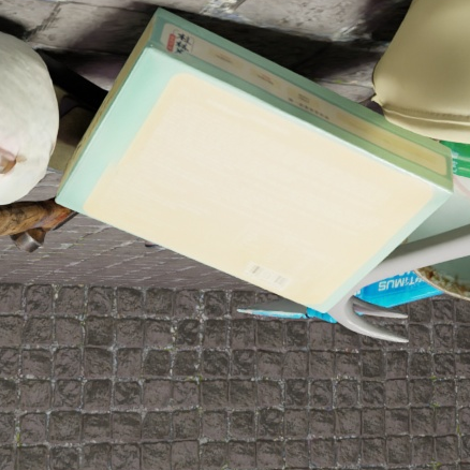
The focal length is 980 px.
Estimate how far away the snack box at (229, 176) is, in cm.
58.4
